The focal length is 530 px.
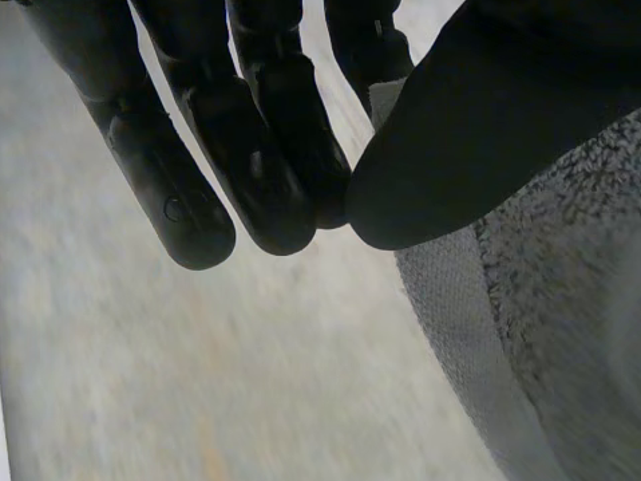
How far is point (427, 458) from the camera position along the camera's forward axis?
0.54 m

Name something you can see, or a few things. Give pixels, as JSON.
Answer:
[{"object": "towel", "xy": [606, 377]}]

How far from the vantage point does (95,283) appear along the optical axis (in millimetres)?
722

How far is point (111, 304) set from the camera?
70.1cm

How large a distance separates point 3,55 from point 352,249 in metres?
0.78

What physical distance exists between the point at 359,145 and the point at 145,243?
33.3 centimetres

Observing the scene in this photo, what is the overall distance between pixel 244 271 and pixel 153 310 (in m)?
0.13

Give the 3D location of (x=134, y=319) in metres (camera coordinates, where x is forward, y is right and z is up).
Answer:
(0.684, -0.240, -0.103)

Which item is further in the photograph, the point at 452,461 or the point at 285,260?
the point at 285,260

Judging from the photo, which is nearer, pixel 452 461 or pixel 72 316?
pixel 452 461

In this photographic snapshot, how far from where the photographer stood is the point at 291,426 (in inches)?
22.95

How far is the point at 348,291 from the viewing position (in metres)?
0.65

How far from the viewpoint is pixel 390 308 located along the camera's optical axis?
63.2 cm

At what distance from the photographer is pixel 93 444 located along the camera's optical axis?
0.61 meters

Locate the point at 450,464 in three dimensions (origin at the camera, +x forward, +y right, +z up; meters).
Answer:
(0.536, 0.136, -0.235)

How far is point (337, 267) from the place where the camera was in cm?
67.2

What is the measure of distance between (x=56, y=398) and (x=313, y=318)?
0.33m
